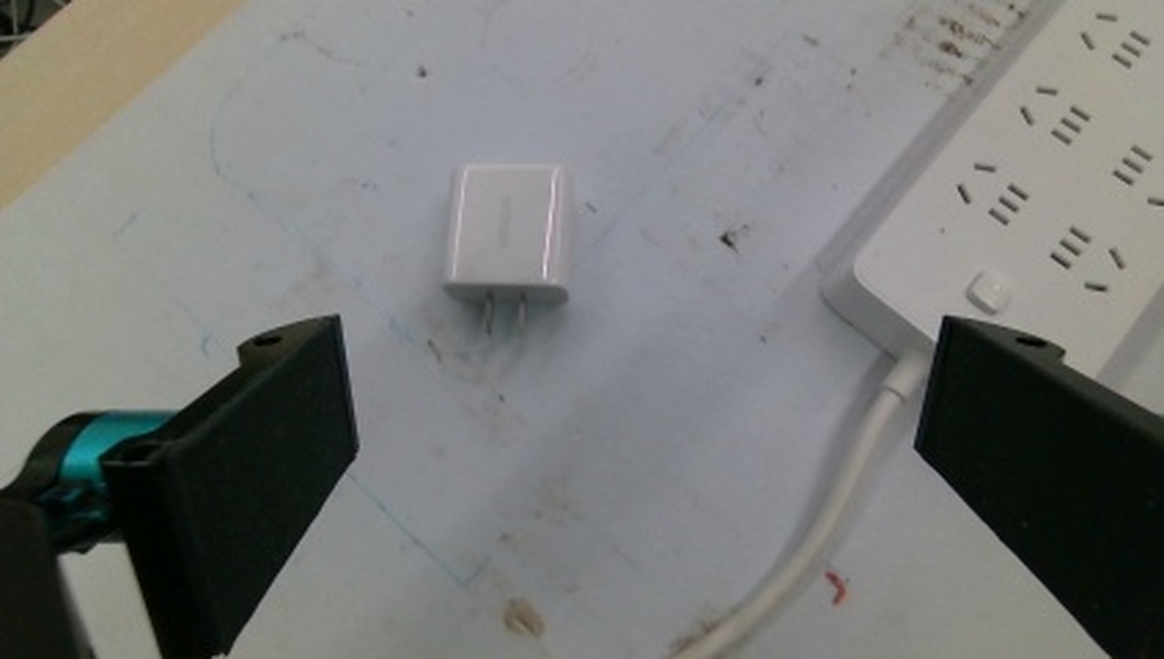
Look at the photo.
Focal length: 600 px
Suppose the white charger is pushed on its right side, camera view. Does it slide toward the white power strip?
No.

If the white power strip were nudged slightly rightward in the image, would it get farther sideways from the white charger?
Yes.

